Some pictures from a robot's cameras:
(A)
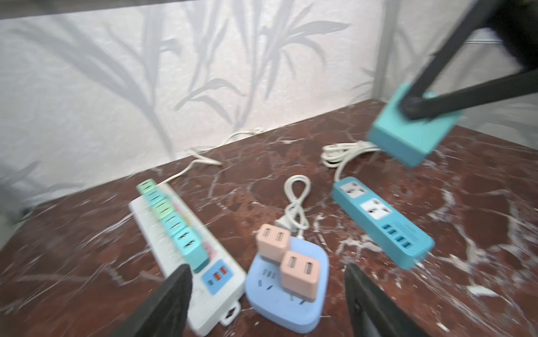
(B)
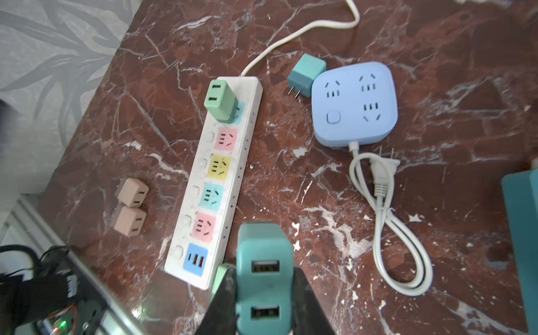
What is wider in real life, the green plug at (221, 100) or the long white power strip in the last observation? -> the long white power strip
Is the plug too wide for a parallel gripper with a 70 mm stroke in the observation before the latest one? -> no
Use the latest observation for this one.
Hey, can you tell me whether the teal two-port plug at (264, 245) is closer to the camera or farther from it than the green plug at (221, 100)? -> closer
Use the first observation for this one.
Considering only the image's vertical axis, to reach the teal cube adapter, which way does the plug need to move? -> up
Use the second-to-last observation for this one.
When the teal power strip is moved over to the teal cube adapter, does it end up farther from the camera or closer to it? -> closer
